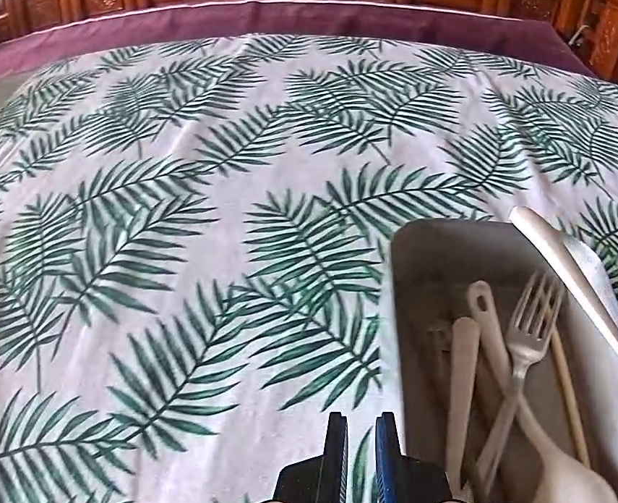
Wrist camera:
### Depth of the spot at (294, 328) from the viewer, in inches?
9.5

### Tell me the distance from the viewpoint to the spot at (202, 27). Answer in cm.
86.2

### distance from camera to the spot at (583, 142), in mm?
386

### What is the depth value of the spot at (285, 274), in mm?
268

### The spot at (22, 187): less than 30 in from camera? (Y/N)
Y.

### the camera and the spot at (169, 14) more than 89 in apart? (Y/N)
N.

